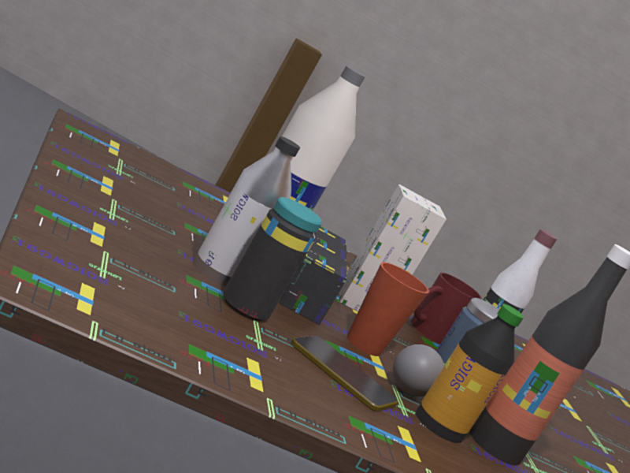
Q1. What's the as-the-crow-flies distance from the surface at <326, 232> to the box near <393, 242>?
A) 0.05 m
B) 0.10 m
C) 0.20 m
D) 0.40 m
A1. B) 0.10 m

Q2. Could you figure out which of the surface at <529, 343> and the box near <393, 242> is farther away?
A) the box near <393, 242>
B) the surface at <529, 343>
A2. A) the box near <393, 242>

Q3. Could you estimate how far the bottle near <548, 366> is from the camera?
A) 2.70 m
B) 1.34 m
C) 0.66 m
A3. B) 1.34 m

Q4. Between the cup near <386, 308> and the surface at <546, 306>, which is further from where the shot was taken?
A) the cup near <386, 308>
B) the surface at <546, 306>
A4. B) the surface at <546, 306>

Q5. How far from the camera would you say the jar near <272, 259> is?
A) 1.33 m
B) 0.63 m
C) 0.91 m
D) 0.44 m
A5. A) 1.33 m

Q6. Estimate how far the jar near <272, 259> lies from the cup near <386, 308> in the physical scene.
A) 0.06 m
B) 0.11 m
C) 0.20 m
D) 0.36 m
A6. C) 0.20 m

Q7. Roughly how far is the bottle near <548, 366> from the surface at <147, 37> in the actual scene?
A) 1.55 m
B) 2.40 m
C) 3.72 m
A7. C) 3.72 m

